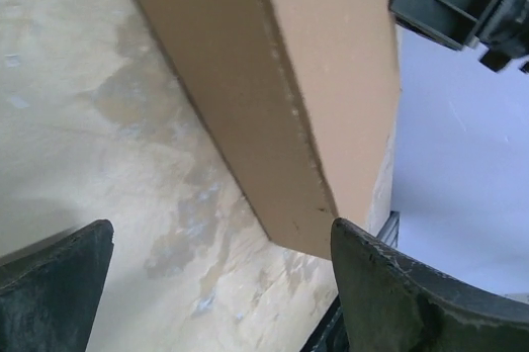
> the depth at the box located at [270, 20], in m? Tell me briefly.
The box located at [270, 20] has a depth from the camera of 0.140 m.
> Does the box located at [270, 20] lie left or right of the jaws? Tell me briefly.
The box located at [270, 20] lies to the gripper's right.
